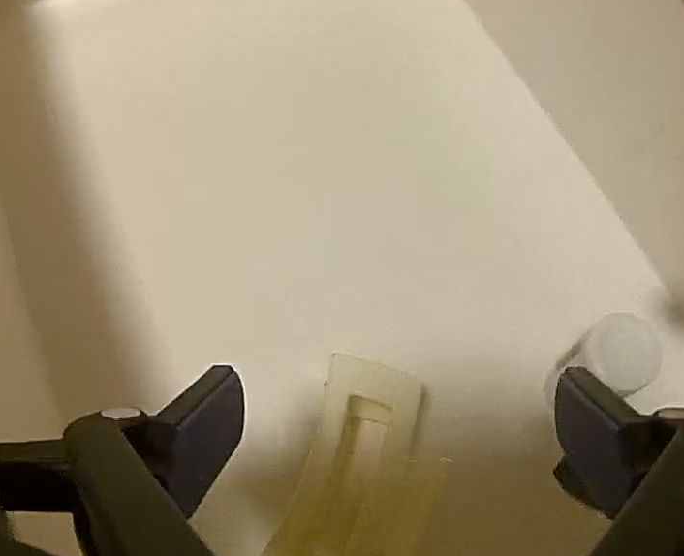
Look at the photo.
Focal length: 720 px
[request] At what distance from the camera does the cream plastic clip @ (364, 461) appear, in cm? No need to be exact. Don't use digits.
[reply] twenty-three centimetres
[request] Find the distance between the spot at (404, 249) and the camera. Measure in cm. No need to be exact. Don't use digits.
[reply] twenty-nine centimetres
[request] What distance is the spot at (523, 180) from the camera at, in cm? No need to be exact. Don't use digits.
[reply] thirty-one centimetres
